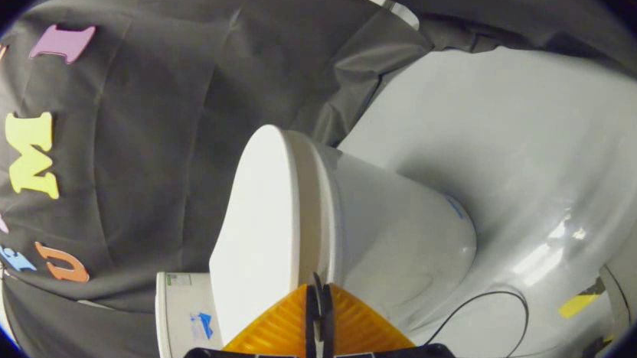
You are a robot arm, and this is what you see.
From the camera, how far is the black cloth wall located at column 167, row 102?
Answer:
about 614 mm
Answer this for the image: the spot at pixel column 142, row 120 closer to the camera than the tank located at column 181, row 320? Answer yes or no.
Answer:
no
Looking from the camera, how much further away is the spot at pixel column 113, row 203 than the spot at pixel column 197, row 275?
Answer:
about 111 mm
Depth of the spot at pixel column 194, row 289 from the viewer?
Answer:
about 480 mm
